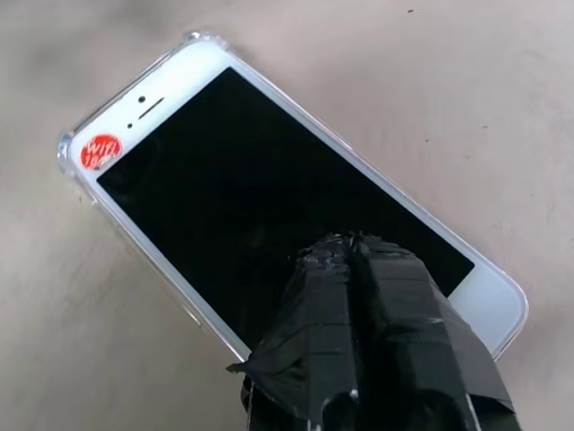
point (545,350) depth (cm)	10
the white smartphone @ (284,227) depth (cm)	11
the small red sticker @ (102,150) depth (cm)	12
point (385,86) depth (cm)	12
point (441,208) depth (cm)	11
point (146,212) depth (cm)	12
